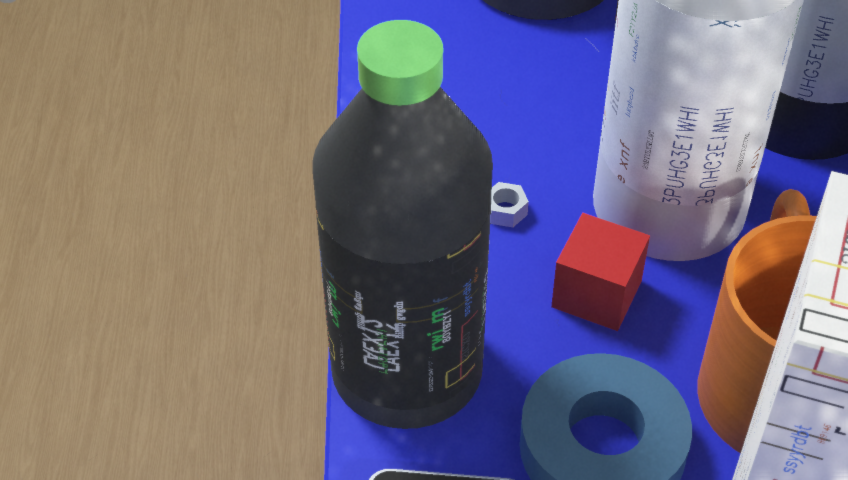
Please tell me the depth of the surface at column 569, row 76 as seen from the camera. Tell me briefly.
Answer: Estimated at 75.0 cm.
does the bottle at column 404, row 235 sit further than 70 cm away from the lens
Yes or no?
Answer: no
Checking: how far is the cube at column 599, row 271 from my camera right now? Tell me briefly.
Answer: I'd estimate 61.9 cm.
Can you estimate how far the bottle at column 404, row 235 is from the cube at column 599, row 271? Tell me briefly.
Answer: That's roughly 14.3 cm.
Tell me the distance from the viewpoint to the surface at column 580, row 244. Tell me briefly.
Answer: I'd estimate 62.9 cm.
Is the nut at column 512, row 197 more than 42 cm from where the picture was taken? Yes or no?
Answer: yes
